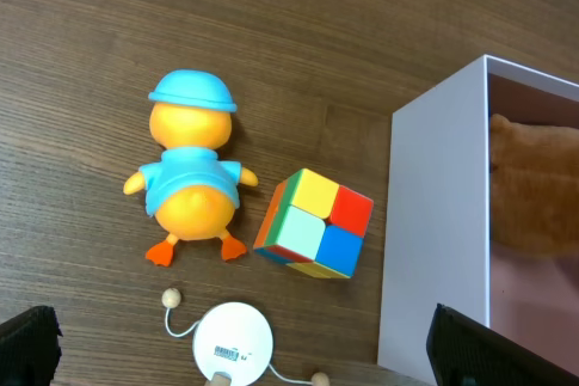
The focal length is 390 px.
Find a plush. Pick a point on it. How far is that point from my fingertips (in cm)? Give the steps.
Where the fingertips would meet: at (241, 325), depth ≈ 9.5 cm
Plush: at (559, 169), depth ≈ 25.4 cm
Ahead = object depth − fingertip depth = 25.4 − 9.5 = 15.9 cm
Right of the fingertips ≈ 20.9 cm
Down from the fingertips ≈ -4.7 cm
Straight-line distance = √(ahead² + right² + down²) = √(15.9² + 20.9² + (-4.7)²) = 26.7 cm
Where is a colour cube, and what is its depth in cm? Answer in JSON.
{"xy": [312, 231], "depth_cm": 22.1}
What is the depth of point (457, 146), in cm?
23.8
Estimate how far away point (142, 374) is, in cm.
23.0
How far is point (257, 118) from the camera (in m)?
0.28
